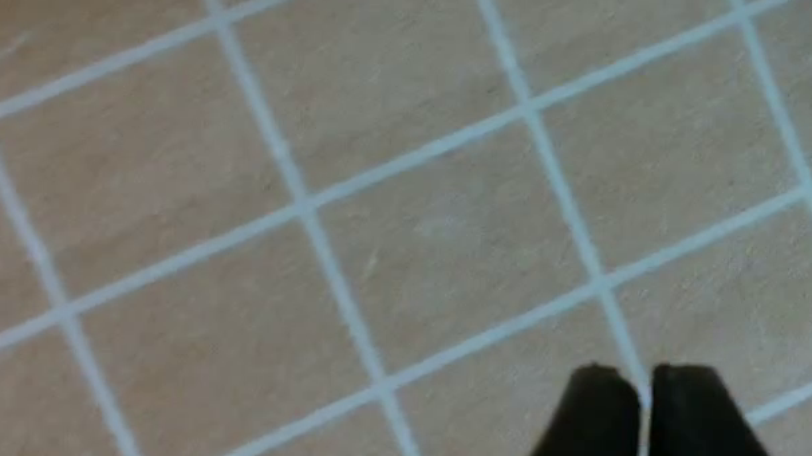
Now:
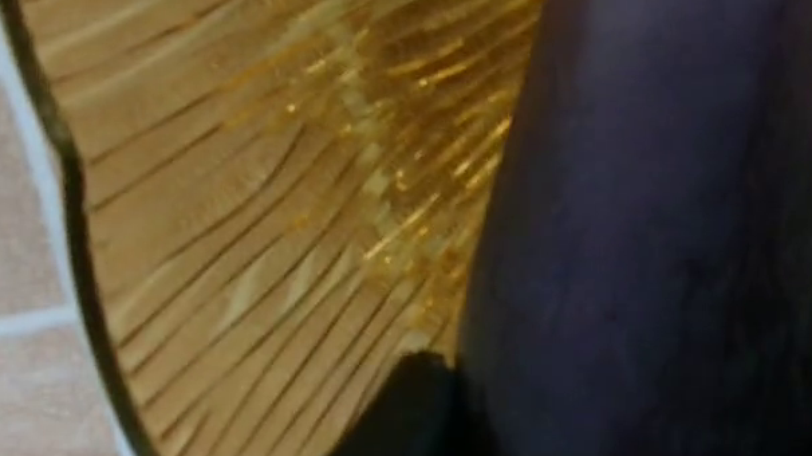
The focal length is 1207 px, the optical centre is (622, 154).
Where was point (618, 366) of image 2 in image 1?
moved
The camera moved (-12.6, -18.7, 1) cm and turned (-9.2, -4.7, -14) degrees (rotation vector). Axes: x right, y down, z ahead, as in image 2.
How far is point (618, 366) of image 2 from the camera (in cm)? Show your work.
Same point in image 1: it moved, so can't triangulate
Depth ≈ 9.4 cm
